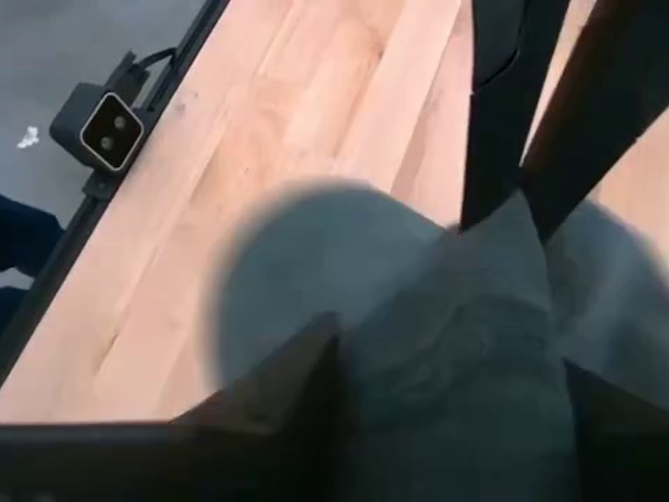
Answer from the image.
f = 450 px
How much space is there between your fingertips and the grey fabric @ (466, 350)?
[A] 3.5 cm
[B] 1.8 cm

A

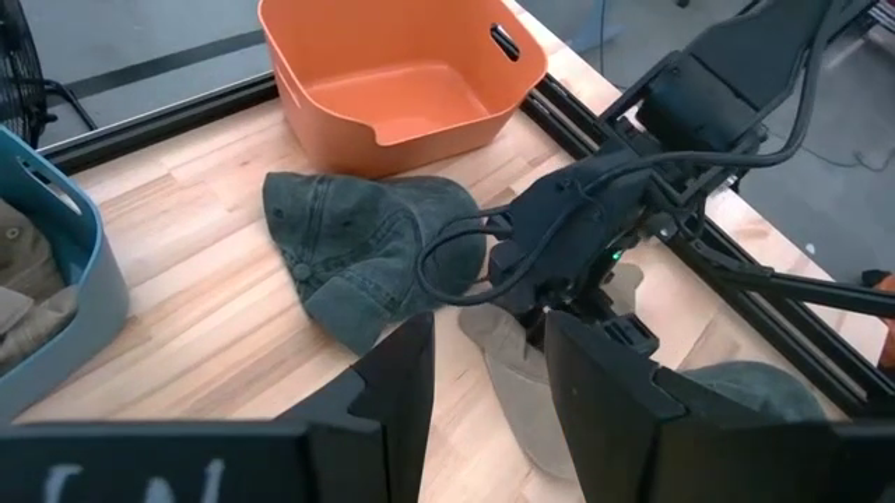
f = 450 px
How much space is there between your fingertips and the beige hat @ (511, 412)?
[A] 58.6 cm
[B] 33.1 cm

B

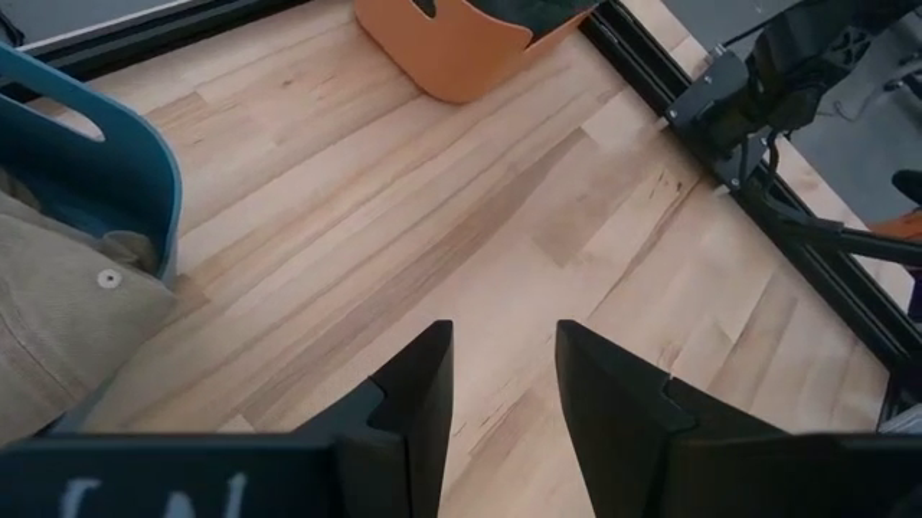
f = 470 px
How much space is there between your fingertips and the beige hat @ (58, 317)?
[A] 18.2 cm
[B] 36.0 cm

A

